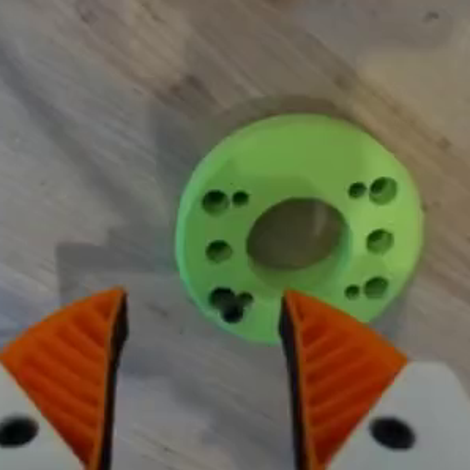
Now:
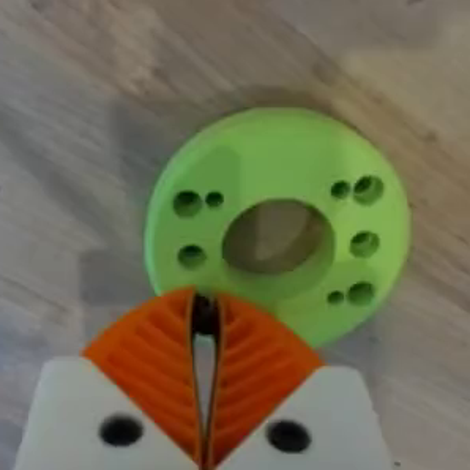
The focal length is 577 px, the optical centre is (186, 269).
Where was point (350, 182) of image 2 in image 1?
[367, 183]
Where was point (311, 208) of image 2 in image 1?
[330, 208]
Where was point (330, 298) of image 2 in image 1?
[347, 292]
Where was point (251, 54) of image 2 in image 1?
[278, 64]
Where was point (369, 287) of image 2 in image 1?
[384, 283]
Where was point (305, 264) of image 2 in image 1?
[323, 260]
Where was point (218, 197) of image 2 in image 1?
[244, 197]
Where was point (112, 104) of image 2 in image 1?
[150, 108]
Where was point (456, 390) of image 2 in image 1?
[466, 385]
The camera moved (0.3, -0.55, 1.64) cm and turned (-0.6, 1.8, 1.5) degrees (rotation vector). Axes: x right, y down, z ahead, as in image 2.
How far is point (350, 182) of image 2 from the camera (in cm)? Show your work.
Same point in image 1: (367, 183)
Lens distortion: small
Without the rotation = (367, 183) rotated by (0.6, -1.8, -1.5) degrees = (345, 173)
Parallax in y = 173 - 182 = -9 px, too small to triangulate
Depth ~ 17.9 cm
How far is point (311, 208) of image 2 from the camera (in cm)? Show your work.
Same point in image 1: (330, 208)
Lens distortion: small
Without the rotation = (330, 208) rotated by (0.6, -1.8, -1.5) degrees = (309, 199)
Parallax in y = 199 - 208 = -9 px, too small to triangulate
Depth ~ 20.2 cm
